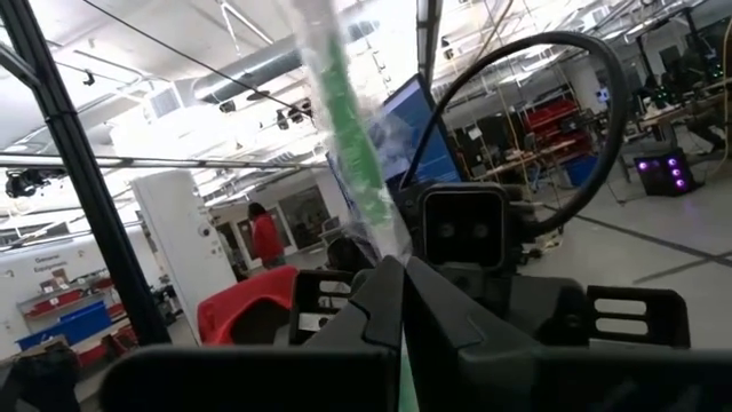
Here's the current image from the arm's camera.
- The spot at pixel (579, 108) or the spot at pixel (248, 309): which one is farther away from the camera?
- I'd go with the spot at pixel (579, 108).
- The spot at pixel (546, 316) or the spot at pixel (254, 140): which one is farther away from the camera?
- I'd go with the spot at pixel (254, 140).
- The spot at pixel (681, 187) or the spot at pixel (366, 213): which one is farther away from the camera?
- I'd go with the spot at pixel (681, 187).
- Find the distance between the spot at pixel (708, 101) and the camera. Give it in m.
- It's 4.08 m away.
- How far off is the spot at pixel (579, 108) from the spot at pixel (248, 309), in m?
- Just about 5.43 m.
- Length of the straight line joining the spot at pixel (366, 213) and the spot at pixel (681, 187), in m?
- That's roughly 5.19 m.
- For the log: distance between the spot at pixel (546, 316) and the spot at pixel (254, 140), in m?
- Approximately 5.10 m.
